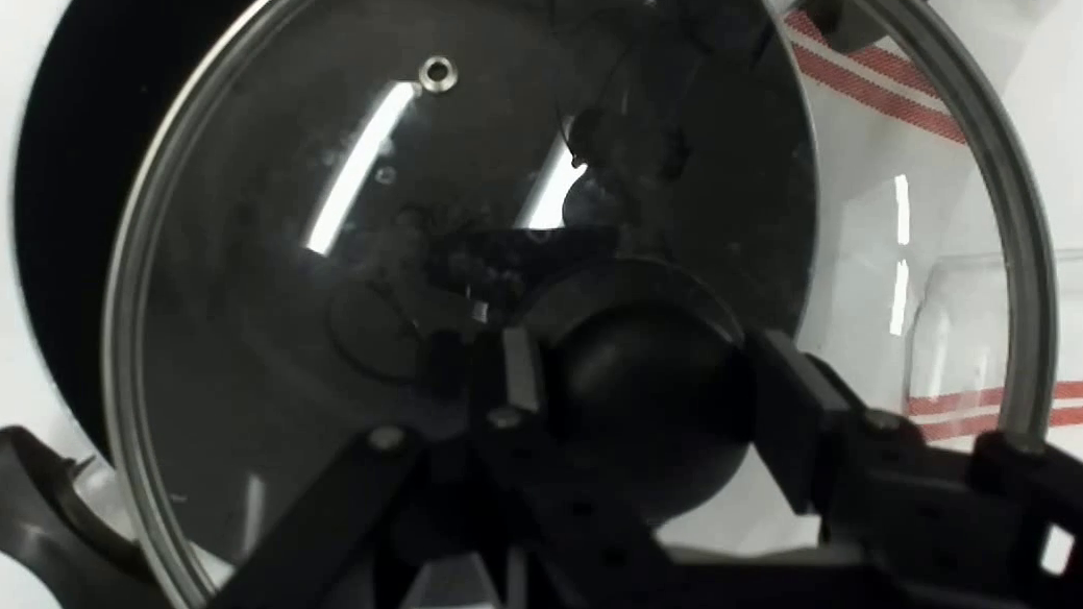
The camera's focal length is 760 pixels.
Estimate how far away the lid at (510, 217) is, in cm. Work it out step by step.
Physical size ≈ 24.9 cm
Opposite edges: (108, 302), (1002, 115)
Size in pixels = √((1002 − 108)² + (302 − 115)²) = 913 px
Depth = focal length × physical size ÷ size in pixels = 760 × 24.9 ÷ 913 = 20.7 cm
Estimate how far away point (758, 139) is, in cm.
21.7
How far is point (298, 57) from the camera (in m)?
0.20
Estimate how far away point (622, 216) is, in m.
0.21
